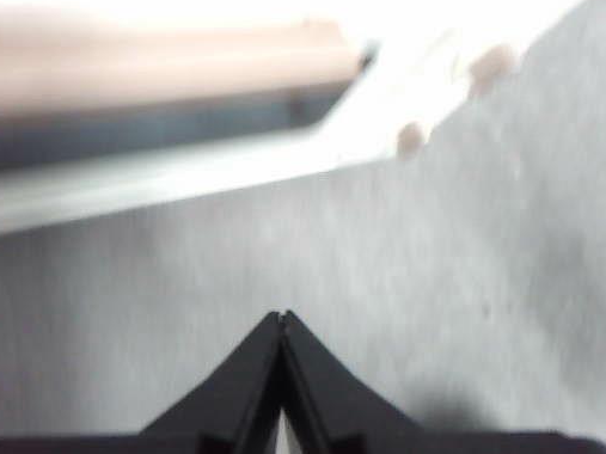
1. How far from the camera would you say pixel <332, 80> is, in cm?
20.9
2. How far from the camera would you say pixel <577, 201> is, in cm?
51.0
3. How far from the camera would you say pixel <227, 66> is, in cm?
18.2
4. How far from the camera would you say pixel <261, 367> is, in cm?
10.0
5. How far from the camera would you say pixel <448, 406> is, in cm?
38.8
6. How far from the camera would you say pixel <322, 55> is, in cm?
19.5
